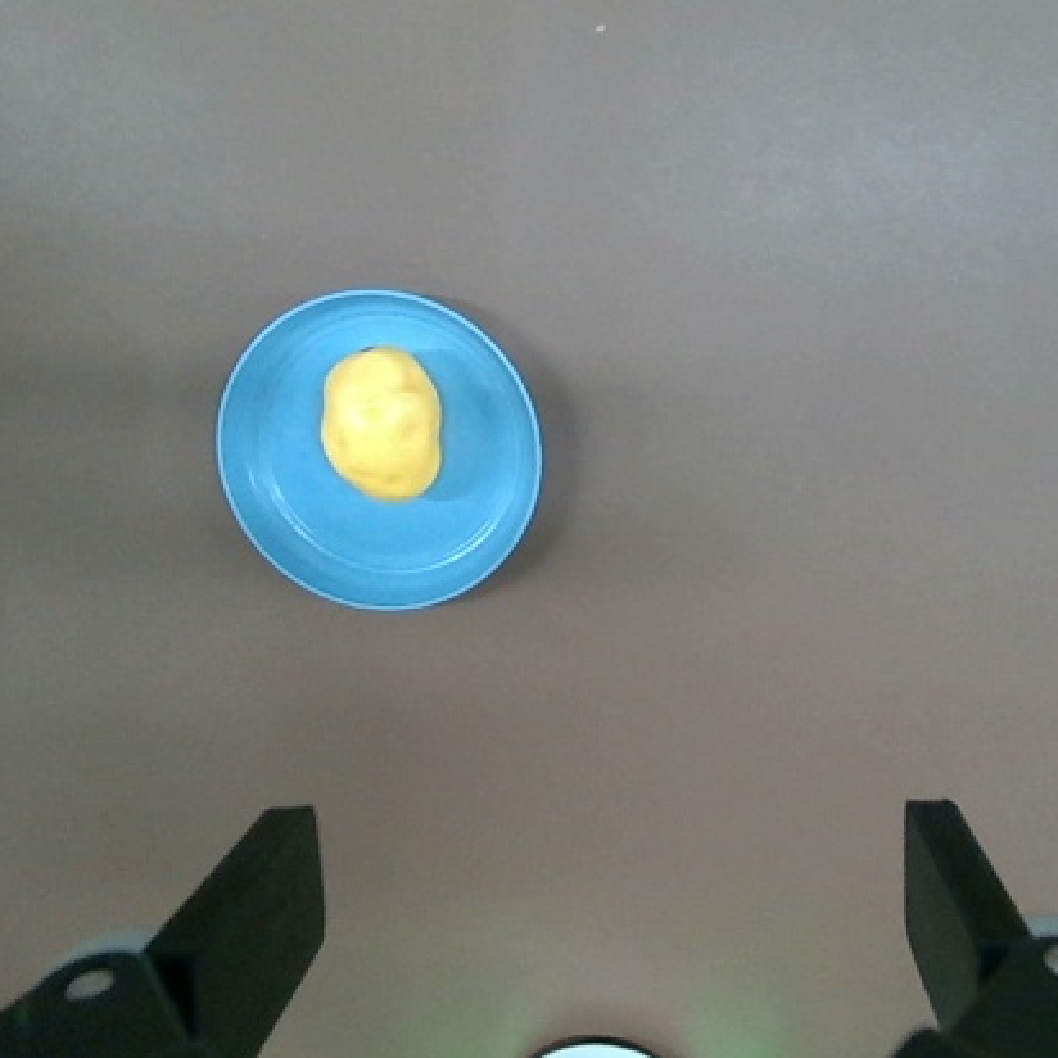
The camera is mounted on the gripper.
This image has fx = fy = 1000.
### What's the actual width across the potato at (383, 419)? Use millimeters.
About 67 mm

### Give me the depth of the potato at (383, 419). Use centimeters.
About 56.1 cm

